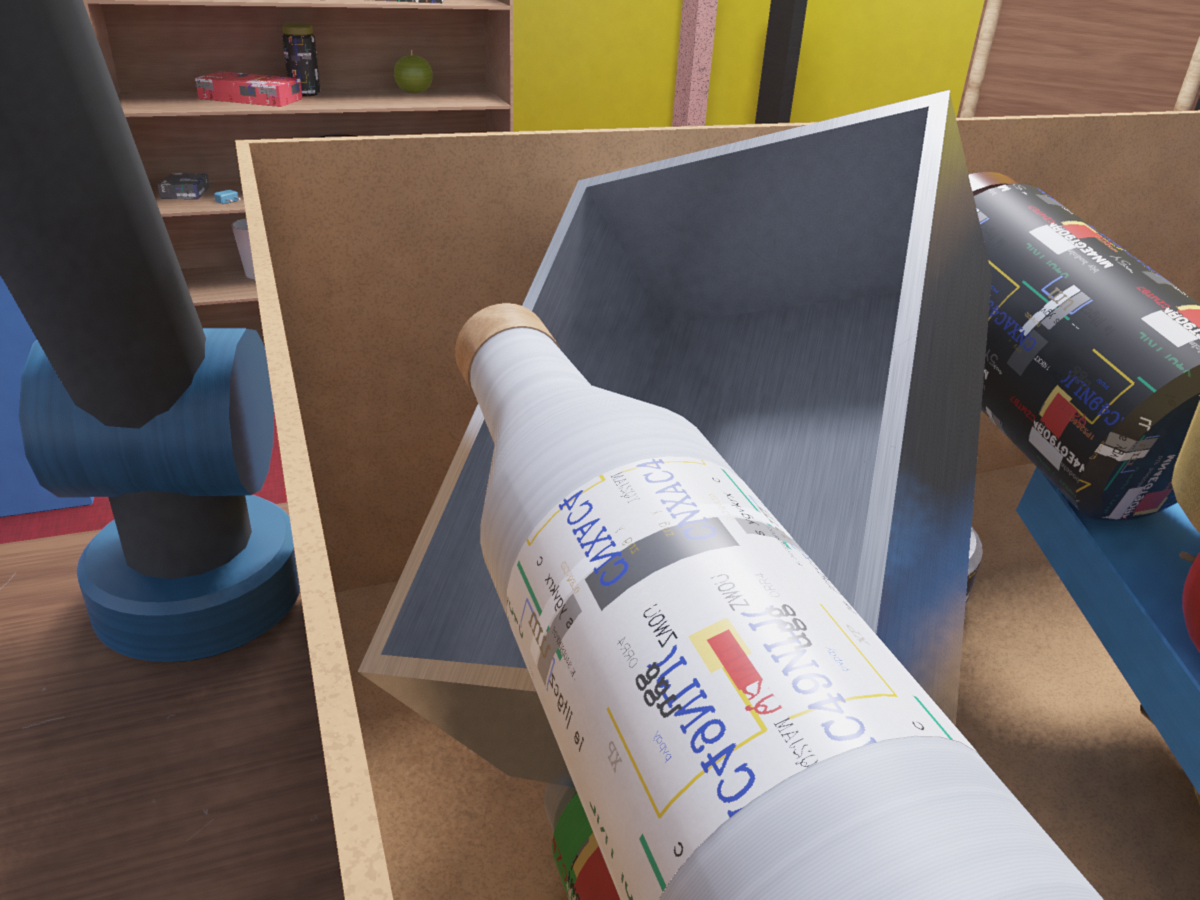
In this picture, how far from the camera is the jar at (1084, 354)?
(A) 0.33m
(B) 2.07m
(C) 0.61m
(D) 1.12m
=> (A) 0.33m
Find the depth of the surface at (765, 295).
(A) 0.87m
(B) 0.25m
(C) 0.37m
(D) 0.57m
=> (C) 0.37m
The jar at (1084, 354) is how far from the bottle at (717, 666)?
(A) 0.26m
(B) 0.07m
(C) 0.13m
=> (A) 0.26m
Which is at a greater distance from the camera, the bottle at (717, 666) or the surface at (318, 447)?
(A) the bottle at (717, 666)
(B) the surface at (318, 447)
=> (B) the surface at (318, 447)
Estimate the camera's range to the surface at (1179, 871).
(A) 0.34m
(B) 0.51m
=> (A) 0.34m
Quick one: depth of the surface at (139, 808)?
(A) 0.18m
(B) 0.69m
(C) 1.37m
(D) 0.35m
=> (D) 0.35m
